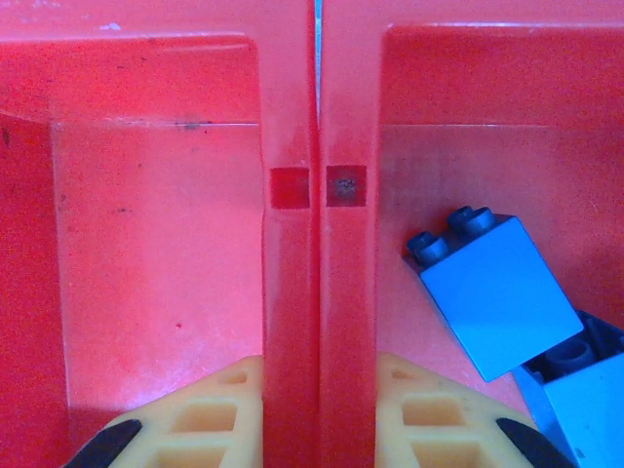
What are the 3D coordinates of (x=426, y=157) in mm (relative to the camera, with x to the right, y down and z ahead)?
(40, -27, 135)

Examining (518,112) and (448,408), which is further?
(518,112)

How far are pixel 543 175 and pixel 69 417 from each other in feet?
0.696

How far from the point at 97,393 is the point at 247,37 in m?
0.159

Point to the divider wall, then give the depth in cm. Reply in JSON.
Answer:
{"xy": [318, 244], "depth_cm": 6.7}

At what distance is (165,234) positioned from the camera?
0.486ft

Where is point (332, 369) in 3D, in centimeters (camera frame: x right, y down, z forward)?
(0.3, 2.4, 6.7)

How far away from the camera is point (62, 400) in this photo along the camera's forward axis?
15.7 cm

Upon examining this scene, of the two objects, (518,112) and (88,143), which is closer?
(518,112)

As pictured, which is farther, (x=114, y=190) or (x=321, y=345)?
(x=114, y=190)

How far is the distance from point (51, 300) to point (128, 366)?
0.040 meters

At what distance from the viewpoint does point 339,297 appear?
6.7 centimetres

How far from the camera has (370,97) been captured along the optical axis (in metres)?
0.064

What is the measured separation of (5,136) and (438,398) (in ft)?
0.503

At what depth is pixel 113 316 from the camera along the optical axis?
0.508 ft

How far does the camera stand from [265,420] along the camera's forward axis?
0.066m

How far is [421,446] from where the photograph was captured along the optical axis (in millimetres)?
58

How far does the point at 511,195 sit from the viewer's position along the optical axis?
13.5 centimetres
